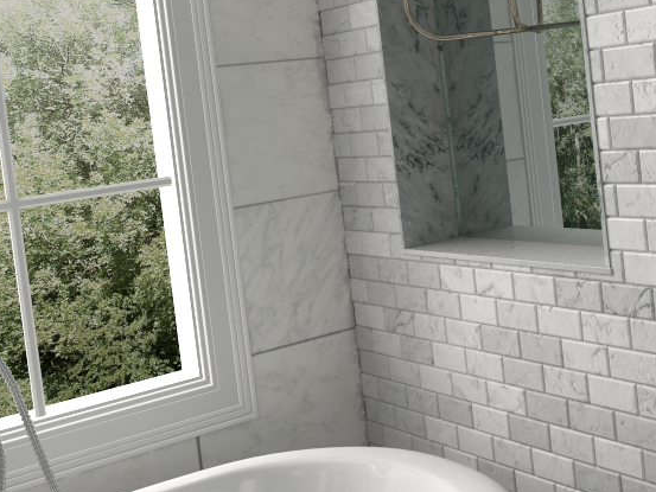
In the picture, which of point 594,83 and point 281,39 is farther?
point 281,39

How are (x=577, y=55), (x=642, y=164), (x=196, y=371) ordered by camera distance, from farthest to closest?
(x=196, y=371), (x=577, y=55), (x=642, y=164)

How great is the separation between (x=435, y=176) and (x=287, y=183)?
40 cm

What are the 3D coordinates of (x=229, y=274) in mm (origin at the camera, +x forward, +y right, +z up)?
(2730, -251, -71)

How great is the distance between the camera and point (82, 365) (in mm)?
7859

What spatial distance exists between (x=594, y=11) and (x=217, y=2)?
1060 mm

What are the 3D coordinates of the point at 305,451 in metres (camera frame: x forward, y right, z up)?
(2.50, -0.05, -0.47)

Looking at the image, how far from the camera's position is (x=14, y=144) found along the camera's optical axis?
7492 mm

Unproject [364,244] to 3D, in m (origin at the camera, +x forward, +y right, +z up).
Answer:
(2.84, 0.10, 0.00)

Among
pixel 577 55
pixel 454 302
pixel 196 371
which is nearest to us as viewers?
pixel 577 55

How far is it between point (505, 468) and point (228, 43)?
1256 millimetres

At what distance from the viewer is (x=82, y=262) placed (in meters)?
7.81

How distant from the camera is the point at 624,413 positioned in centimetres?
214

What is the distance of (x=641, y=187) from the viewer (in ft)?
6.51

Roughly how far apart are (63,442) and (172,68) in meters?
0.93

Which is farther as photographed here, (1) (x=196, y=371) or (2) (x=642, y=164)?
(1) (x=196, y=371)

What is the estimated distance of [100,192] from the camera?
2.57 metres

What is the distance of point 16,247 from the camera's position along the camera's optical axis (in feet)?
8.11

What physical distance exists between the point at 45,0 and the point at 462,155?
559 cm

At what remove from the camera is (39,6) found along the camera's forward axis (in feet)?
24.7

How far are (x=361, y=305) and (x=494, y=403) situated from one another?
0.55 meters

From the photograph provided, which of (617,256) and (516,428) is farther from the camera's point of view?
(516,428)

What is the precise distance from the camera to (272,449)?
2.83 metres
